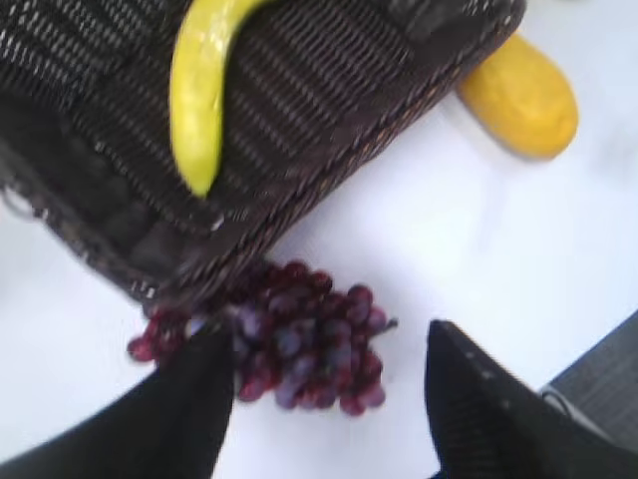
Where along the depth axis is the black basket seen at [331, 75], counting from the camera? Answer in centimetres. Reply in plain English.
Roughly 33.9 centimetres.
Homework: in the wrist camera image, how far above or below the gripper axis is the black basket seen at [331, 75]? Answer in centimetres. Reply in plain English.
The black basket seen at [331, 75] is 5.1 centimetres up.
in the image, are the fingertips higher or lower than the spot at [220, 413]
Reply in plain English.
The fingertips are higher in the image.
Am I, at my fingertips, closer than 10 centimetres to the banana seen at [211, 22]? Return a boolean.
False
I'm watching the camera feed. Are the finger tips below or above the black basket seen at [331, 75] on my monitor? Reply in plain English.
The finger tips appear below the black basket seen at [331, 75] in the image.
